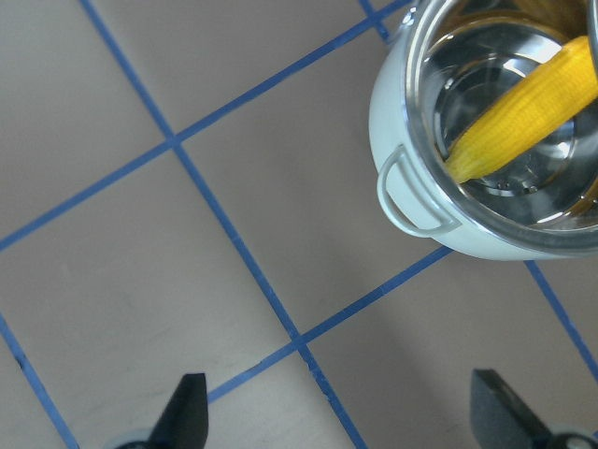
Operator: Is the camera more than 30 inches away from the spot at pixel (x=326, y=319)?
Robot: Nope
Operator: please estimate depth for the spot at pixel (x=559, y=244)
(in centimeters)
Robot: About 30 centimeters.
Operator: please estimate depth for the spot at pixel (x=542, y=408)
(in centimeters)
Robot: 42 centimeters.
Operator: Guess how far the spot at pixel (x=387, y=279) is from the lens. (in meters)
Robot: It's about 0.43 meters away.
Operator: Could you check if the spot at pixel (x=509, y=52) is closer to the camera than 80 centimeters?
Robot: Yep
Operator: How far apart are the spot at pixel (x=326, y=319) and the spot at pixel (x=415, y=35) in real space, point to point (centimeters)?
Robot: Estimated: 26 centimeters.
